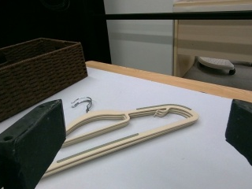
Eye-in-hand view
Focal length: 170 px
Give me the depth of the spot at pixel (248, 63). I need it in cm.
188.3
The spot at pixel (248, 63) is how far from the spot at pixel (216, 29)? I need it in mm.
951
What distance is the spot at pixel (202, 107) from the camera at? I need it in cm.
38.8
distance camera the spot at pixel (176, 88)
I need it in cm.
47.4
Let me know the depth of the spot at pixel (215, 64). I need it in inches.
68.0
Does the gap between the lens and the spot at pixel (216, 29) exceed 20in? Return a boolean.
True
